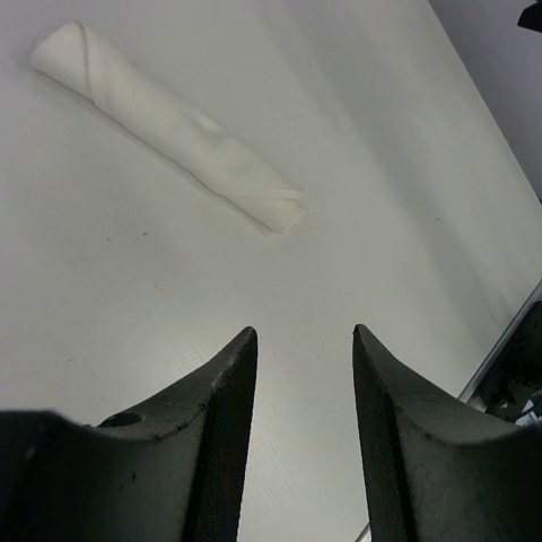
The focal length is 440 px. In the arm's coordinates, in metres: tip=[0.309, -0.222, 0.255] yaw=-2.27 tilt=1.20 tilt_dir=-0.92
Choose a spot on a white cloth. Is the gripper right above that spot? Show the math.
White cloth: pixel (75, 55)
Spot straight below the gripper: (154, 366)
Error right in the picture ~ -0.088 m
Error up in the picture ~ 0.235 m
Picture right, in the arm's axes = (cos(yaw), sin(yaw)) = (cos(-2.27), sin(-2.27)) = (-0.644, -0.765)
Picture up, in the arm's axes = (-sin(yaw), cos(yaw)) = (0.765, -0.644)
Move = error right * picture right + error up * picture up = -0.088 * (-0.644, -0.765) + 0.235 * (0.765, -0.644) = (0.236, -0.084) m
Goal = tip + move = (0.309, -0.222) + (0.236, -0.084) = (0.545, -0.306) m
Length of the move = sqrt(0.236**2 + (-0.084)**2) = 0.251 m
Lined up (within 0.02 m)? 0.251 >= 0.02, so no
